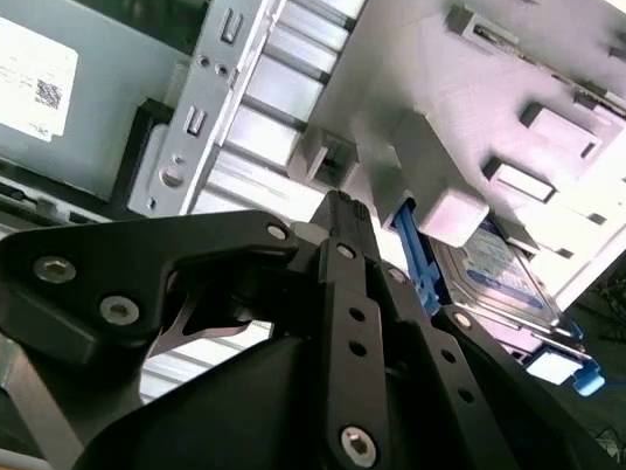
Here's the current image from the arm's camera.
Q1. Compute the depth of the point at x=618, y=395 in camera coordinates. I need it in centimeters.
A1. About 168.2 centimeters.

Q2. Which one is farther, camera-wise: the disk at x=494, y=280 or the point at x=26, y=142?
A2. The disk at x=494, y=280.

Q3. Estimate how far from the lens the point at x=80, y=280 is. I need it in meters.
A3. About 0.074 meters.

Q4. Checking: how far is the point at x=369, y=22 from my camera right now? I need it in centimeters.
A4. About 31.7 centimeters.

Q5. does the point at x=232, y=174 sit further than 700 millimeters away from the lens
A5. No.

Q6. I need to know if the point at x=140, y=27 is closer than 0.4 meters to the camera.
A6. Yes.

